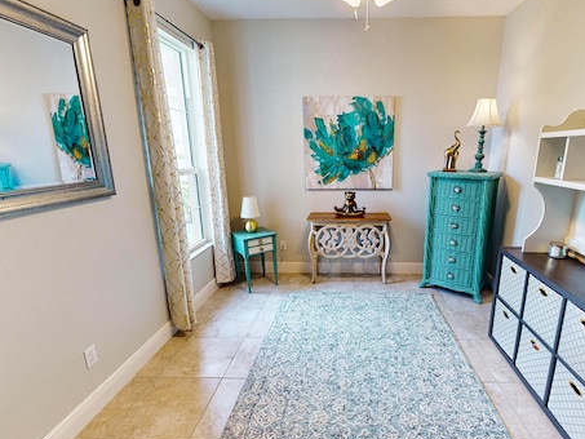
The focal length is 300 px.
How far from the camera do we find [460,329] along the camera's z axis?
7.09 ft

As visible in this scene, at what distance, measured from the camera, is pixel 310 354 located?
2077mm

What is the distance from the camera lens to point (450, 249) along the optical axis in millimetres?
2636

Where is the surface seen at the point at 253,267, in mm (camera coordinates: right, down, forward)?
(-399, 559, 3604)

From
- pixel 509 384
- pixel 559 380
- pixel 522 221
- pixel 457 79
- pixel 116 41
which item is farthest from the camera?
pixel 457 79

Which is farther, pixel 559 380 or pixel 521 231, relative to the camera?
pixel 521 231

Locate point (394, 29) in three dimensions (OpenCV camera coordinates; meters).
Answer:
(1.00, -1.83, 2.81)

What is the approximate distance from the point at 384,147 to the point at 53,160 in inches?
100

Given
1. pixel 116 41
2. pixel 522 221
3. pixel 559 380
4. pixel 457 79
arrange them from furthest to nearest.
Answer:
pixel 457 79 > pixel 522 221 > pixel 116 41 > pixel 559 380

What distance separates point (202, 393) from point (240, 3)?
2.97 m

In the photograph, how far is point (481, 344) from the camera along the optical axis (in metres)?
1.97

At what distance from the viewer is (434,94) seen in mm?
2857

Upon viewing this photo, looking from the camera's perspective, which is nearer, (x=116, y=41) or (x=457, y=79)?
(x=116, y=41)

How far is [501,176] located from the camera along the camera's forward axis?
2503mm

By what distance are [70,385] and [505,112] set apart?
12.0ft

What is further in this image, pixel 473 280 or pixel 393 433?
pixel 473 280

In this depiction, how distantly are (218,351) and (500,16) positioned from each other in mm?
3740

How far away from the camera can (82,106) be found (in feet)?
5.59

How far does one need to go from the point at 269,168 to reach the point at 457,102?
2.05 m

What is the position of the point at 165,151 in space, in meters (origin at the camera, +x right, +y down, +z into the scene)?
(-0.80, -0.45, 2.18)

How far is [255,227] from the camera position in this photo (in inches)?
126

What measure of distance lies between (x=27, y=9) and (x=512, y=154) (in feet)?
10.6

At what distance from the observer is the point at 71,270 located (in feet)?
5.49
